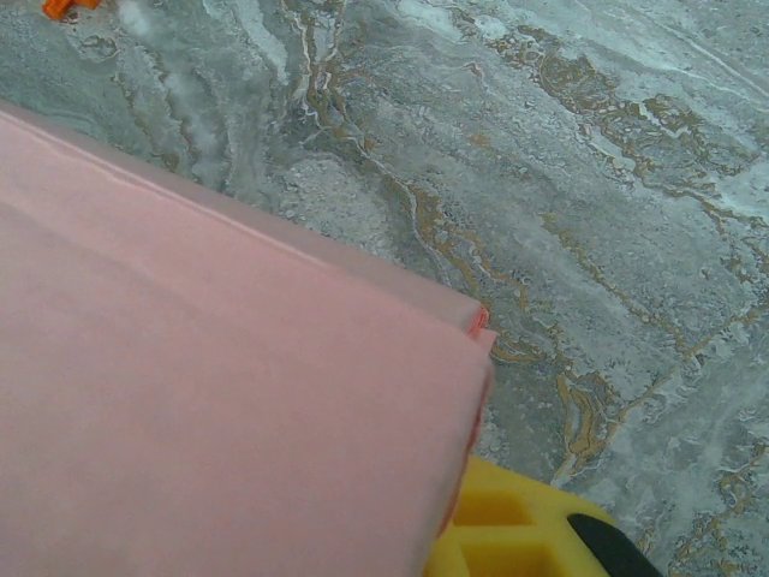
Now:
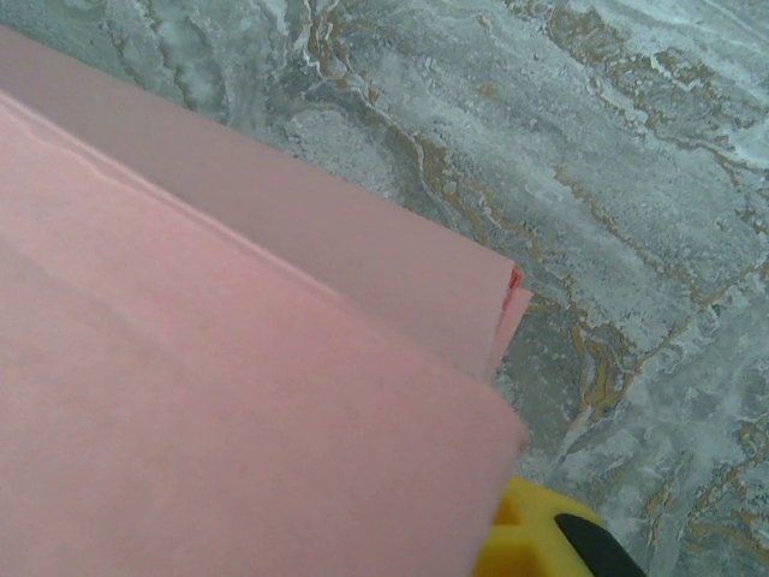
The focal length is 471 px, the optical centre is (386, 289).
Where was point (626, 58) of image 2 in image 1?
[615, 105]
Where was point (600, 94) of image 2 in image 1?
[589, 142]
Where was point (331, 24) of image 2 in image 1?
[329, 74]
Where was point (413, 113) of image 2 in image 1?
[407, 162]
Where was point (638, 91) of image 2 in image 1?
[626, 139]
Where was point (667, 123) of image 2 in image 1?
[654, 170]
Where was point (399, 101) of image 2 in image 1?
[393, 150]
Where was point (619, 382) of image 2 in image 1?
[603, 431]
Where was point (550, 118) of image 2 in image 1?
[540, 166]
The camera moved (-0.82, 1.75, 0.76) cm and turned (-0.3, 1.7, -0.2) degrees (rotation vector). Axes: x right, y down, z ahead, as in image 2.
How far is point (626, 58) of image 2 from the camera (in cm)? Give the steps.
Same point in image 1: (615, 105)
Lens distortion: small
Corrected for the turn = (615, 105) rotated by (0.3, -1.7, 0.2) degrees = (599, 105)
Parallax in y = 105 − 58 = 47 px
Pixels from centre = 105 − 289 = -184 px
Depth = (focal length × move down − pixels from centre × move ahead) ÷ parallax = (471 × 1.75 − (-184) × 0.76) ÷ 47 = (824.25 − (-139.84)) ÷ 47 = 964.09 ÷ 47 = 20.5 cm
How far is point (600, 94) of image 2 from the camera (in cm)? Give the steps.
Same point in image 1: (589, 142)
Lens distortion: small
Corrected for the turn = (589, 142) rotated by (0.3, -1.7, 0.2) degrees = (573, 142)
Parallax in y = 142 − 94 = 48 px
Pixels from centre = 142 − 289 = -147 px
Depth = (focal length × move down − pixels from centre × move ahead) ÷ parallax = (471 × 1.75 − (-147) × 0.76) ÷ 48 = (824.25 − (-111.72)) ÷ 48 = 935.97 ÷ 48 = 19.5 cm
